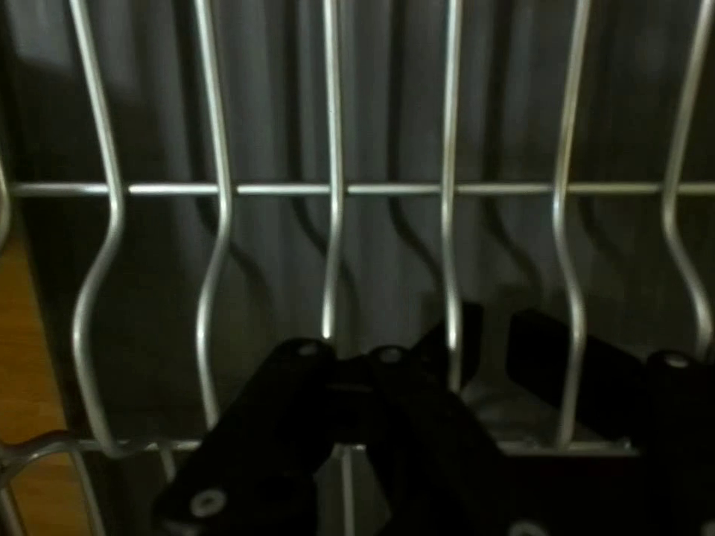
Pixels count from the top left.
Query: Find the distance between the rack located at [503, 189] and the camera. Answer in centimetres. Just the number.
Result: 16.9
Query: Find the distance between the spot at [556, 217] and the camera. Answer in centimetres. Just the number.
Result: 16.9
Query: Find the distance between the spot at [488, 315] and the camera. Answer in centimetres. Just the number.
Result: 19.3
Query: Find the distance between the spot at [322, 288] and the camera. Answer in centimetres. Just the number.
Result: 19.5
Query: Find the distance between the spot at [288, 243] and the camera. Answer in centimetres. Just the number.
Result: 19.0
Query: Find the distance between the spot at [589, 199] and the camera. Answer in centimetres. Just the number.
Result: 17.4
